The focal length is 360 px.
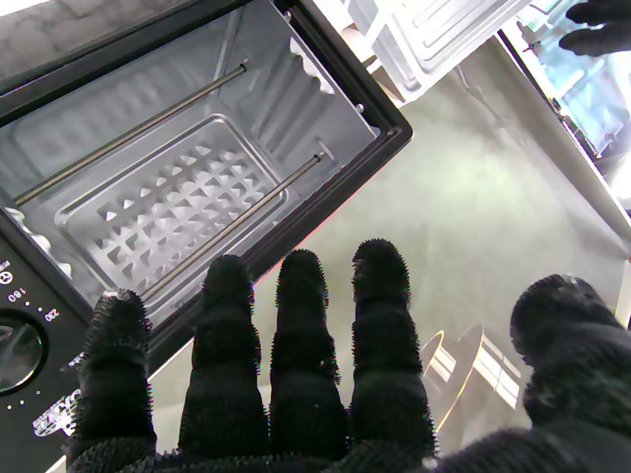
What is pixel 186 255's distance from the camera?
39.0 centimetres

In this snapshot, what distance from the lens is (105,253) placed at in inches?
14.15

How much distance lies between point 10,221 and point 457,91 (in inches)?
43.69

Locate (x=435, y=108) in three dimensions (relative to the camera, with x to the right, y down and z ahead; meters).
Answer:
(0.318, -0.342, 0.980)

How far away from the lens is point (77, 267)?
1.118 feet

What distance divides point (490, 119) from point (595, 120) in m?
1.978

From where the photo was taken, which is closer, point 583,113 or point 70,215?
point 70,215

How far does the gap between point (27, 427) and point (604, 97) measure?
333.6cm

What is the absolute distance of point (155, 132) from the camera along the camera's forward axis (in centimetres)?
37.9

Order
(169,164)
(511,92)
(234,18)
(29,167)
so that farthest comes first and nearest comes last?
(511,92), (169,164), (234,18), (29,167)

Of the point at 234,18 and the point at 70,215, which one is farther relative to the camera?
the point at 70,215

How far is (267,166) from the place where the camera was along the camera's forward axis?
43.2cm

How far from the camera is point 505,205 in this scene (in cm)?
103.7

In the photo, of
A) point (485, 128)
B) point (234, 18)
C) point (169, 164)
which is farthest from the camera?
point (485, 128)

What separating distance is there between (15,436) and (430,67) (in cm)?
42.4

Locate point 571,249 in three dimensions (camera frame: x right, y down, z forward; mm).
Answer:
(779, 40, 1133)

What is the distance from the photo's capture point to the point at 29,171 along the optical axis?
0.269 metres

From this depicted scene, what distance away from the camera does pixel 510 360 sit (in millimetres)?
851

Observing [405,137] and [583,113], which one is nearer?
[405,137]

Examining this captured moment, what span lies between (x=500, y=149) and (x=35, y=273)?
1.184 meters

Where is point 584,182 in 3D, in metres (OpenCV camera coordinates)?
(0.957, -0.193, 1.331)

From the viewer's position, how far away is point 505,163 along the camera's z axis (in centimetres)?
108.8

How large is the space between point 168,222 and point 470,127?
933 mm
